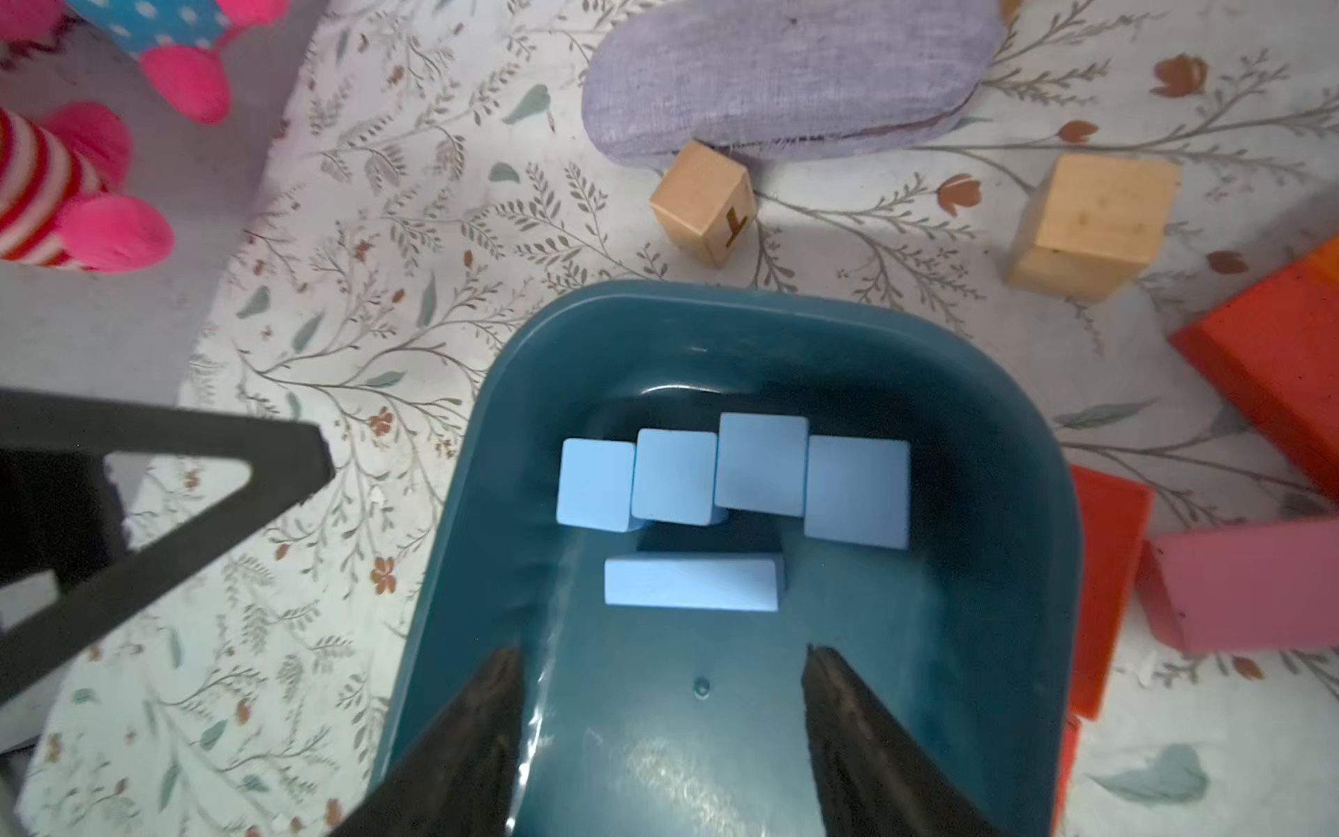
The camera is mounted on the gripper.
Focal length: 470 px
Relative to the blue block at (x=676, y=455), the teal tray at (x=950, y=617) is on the right in the image.
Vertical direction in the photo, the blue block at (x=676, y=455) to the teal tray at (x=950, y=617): down.
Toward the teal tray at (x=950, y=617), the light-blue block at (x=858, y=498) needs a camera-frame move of 3 cm to the right, 4 cm down and 0 cm forward.
